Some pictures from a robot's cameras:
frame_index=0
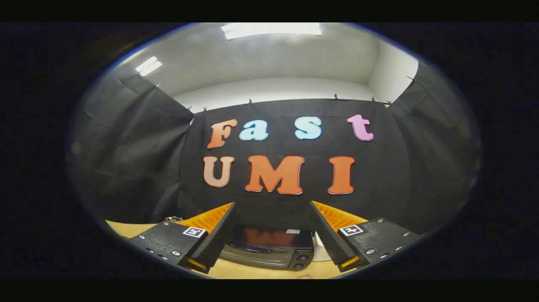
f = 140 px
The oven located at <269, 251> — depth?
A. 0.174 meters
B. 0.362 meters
B
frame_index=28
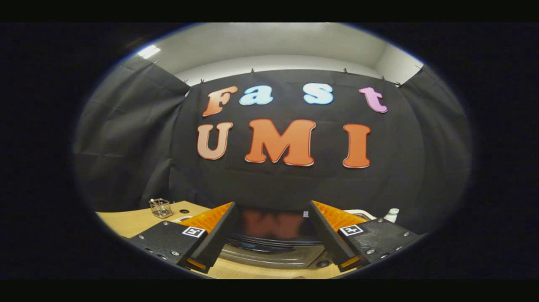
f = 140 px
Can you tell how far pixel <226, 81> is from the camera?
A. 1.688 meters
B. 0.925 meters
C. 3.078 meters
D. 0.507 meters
B
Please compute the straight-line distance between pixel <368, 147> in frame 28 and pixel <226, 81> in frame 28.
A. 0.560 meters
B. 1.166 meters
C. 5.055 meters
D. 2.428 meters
B
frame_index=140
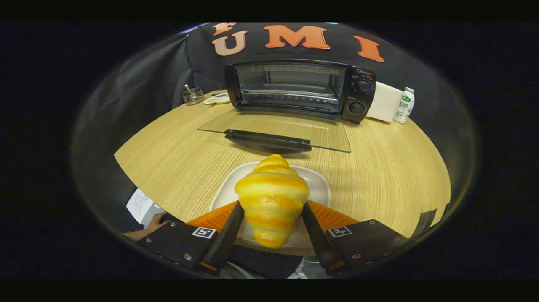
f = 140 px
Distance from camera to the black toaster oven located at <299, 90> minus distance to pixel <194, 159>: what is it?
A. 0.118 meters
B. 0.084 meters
B
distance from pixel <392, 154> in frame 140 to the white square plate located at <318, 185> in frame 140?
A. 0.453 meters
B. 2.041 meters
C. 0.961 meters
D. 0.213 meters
D
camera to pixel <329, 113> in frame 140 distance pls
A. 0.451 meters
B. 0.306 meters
B
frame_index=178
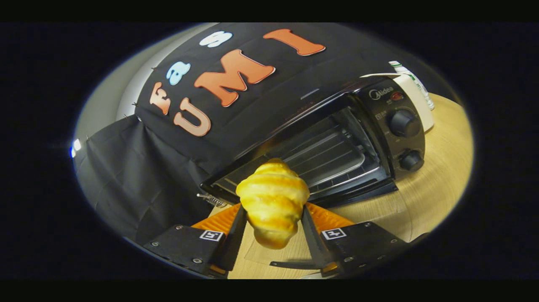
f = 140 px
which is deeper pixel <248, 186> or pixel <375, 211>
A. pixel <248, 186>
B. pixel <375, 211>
B
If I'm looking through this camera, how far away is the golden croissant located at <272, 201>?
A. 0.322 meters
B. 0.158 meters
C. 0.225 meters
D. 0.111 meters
D
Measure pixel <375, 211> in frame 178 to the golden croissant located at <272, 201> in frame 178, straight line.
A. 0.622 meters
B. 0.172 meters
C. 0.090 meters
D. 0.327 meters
B
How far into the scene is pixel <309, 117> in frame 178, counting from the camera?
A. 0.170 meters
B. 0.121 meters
B
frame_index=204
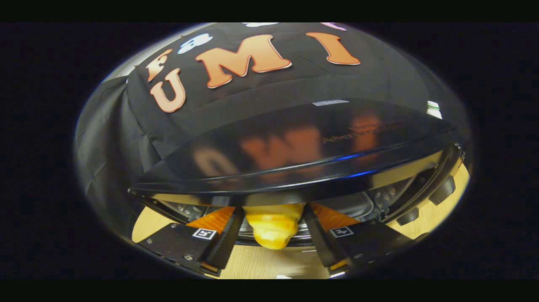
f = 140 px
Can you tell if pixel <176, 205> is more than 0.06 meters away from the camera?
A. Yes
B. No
A
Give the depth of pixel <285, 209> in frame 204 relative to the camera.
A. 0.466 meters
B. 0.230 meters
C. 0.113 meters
C
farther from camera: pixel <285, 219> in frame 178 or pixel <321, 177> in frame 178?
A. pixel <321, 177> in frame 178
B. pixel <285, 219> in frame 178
A
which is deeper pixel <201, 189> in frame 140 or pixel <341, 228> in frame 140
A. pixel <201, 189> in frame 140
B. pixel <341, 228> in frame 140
A
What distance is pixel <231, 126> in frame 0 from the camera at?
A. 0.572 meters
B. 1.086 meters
B
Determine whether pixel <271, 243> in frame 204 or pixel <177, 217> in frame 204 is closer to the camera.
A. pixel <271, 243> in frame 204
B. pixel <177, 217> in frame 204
A
